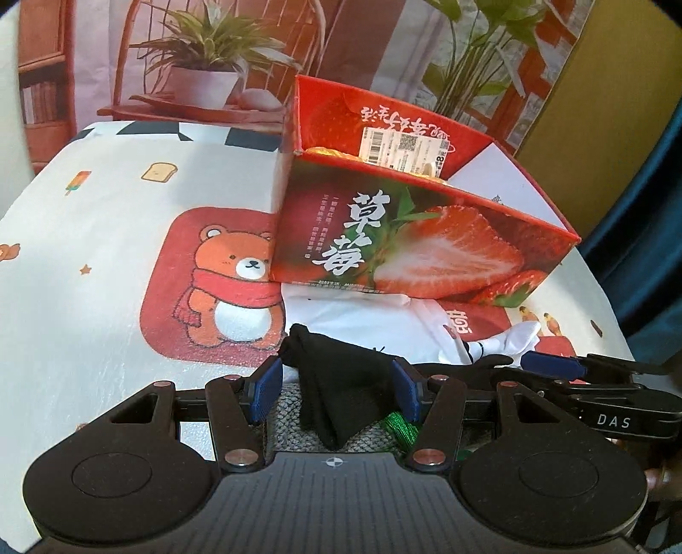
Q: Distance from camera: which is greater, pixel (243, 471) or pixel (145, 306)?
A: Pixel (145, 306), it's more distant.
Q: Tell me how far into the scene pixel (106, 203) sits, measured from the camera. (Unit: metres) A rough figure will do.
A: The camera is 0.28 m from pixel (106, 203).
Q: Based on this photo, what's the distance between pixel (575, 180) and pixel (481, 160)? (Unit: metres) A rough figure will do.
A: Close to 0.42 m.
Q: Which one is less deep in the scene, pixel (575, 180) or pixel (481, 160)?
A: Should be pixel (481, 160).
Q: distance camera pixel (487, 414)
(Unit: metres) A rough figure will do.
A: Its depth is about 0.09 m.
